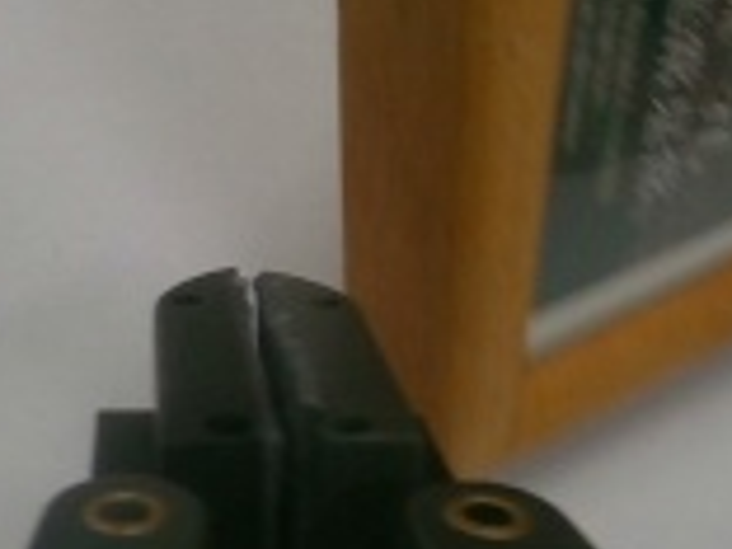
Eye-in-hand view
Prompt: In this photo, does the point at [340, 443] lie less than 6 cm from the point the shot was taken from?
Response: no

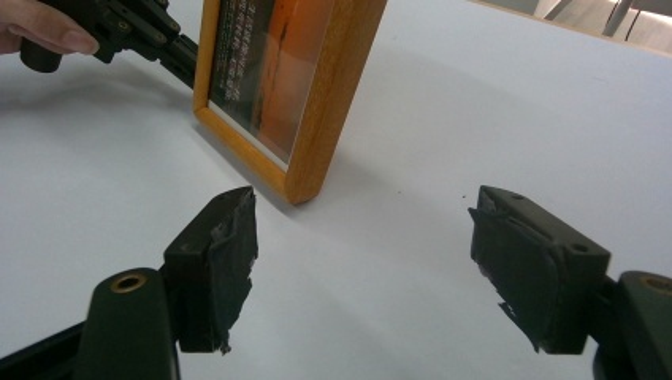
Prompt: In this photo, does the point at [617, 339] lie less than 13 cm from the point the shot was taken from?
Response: yes

